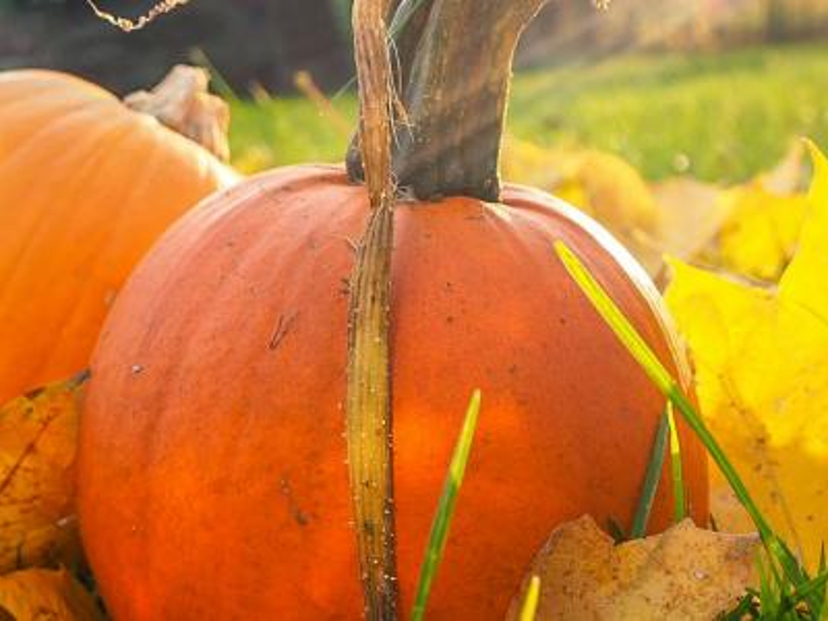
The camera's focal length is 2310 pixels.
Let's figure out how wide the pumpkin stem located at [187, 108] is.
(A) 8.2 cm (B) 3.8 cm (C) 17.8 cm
(B) 3.8 cm
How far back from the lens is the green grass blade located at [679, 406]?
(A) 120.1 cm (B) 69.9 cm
(B) 69.9 cm
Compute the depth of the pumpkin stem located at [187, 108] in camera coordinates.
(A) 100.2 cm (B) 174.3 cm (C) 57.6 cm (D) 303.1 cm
(A) 100.2 cm
